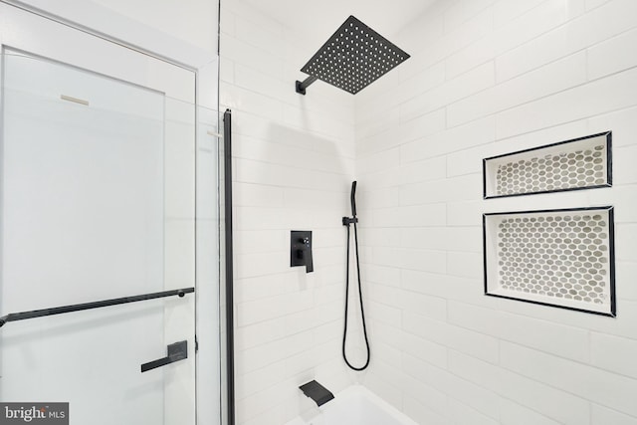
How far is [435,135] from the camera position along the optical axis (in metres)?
1.30

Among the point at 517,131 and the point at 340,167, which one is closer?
the point at 517,131

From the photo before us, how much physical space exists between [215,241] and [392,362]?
1246 millimetres

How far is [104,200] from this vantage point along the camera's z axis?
0.87 metres

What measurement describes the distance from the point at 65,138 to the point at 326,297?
54.7 inches

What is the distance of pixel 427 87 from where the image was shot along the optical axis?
135 centimetres

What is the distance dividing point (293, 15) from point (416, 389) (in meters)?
2.17

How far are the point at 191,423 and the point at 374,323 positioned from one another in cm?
107

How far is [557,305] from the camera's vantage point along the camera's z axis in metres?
0.93

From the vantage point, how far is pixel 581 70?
2.89ft

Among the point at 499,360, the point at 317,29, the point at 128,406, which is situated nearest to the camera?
the point at 128,406

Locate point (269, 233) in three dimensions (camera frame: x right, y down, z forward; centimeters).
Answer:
(-26, 11, 135)

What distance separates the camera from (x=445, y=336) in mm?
1251

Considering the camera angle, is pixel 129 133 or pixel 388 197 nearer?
pixel 129 133

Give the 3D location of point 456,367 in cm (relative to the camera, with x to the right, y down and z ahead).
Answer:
(67, 75, 121)

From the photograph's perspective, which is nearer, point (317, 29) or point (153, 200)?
point (153, 200)

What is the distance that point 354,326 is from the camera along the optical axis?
1711 millimetres

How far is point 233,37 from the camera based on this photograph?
1265mm

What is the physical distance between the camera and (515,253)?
1.07 metres

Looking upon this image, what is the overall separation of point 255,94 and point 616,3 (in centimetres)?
140

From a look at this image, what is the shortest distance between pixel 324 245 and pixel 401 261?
1.53 ft

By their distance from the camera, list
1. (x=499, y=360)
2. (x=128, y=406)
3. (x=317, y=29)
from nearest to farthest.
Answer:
(x=128, y=406) < (x=499, y=360) < (x=317, y=29)

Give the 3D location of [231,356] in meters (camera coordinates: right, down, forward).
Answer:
(-0.38, 0.63, 1.10)
